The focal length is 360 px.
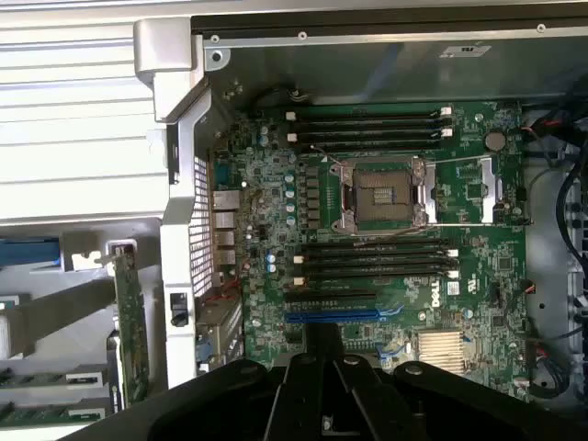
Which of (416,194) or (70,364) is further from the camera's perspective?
(70,364)

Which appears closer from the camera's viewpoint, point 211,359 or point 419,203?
point 211,359

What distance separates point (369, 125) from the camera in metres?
0.352

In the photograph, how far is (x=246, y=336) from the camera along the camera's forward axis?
36.0 centimetres

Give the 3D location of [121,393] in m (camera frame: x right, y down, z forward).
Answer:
(-0.145, 0.143, 0.302)

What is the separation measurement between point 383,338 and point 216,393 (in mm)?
301

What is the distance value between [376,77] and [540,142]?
189 millimetres

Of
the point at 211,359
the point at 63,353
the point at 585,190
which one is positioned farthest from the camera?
the point at 63,353

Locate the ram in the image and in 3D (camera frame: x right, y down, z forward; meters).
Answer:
[50, 377], at (-0.253, 0.159, 0.373)

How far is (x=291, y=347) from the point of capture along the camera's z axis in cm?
35.9

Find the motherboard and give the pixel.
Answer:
(469,304)

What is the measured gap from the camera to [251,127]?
0.355 m

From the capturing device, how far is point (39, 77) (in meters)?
0.377

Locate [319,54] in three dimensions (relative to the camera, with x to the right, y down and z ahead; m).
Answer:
(0.017, -0.112, 0.236)

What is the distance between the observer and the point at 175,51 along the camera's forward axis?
20.5cm

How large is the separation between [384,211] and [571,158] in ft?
0.618

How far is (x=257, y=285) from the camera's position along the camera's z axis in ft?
1.175

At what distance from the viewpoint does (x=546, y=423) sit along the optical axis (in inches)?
3.03

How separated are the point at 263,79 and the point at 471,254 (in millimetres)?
257
